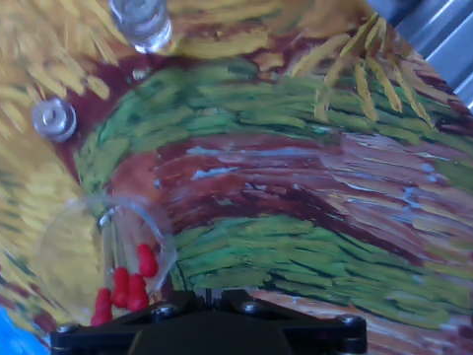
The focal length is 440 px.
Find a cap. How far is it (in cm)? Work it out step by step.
Pixel: (54, 117)
Endpoints: (48, 99), (61, 141)
Size in pixels = √((61 - 48)² + (141 - 99)²) = 44 px
Physical size ≈ 3.9 cm
Distance from the camera = focal length × physical size / size in pixels = 440 × 3.9 / 44 = 39.0 cm
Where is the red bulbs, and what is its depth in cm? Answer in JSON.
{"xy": [137, 295], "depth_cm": 29.4}
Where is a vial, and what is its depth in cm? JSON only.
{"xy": [141, 23], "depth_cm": 34.0}
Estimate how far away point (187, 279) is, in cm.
40.3
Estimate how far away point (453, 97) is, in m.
0.404
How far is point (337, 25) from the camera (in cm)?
40.4
